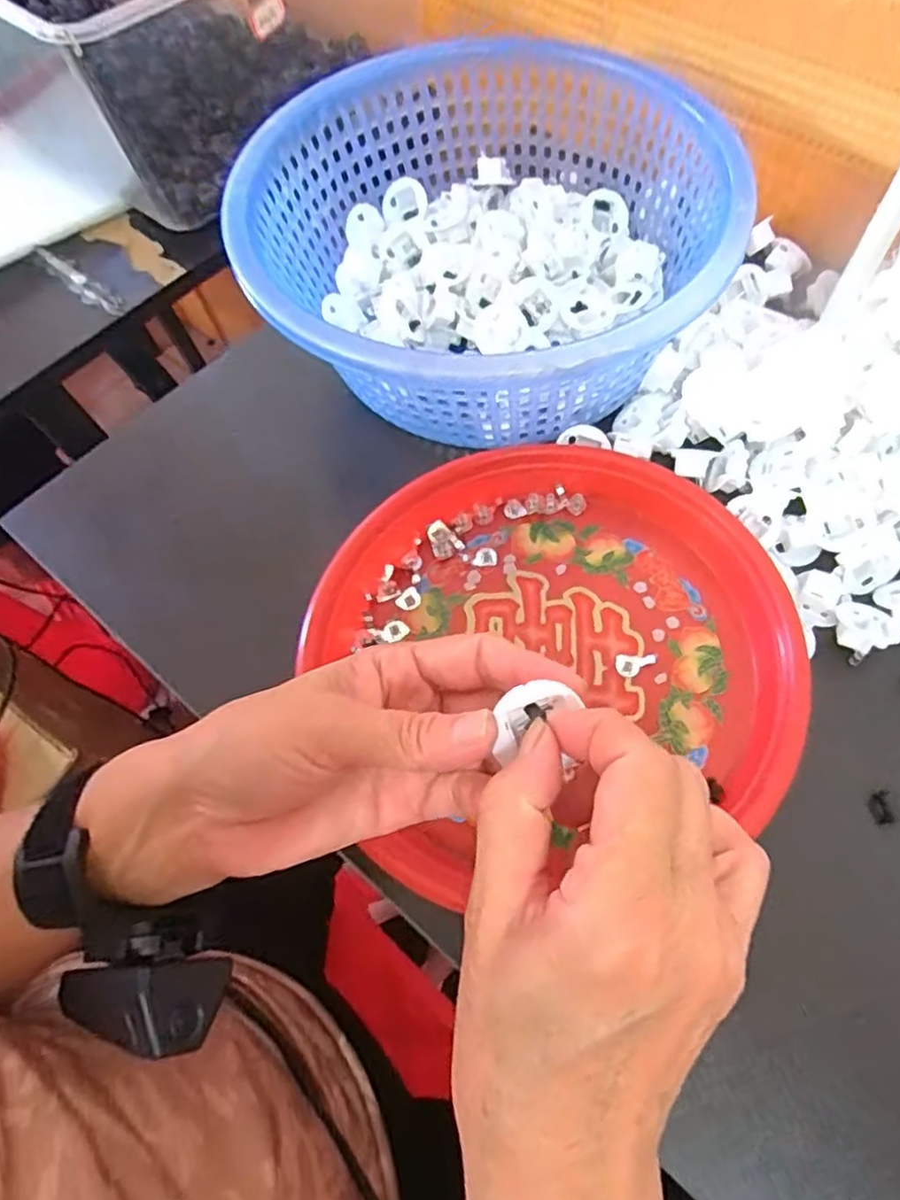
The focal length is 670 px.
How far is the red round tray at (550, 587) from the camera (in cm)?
34.6
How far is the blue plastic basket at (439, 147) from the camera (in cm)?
40.0
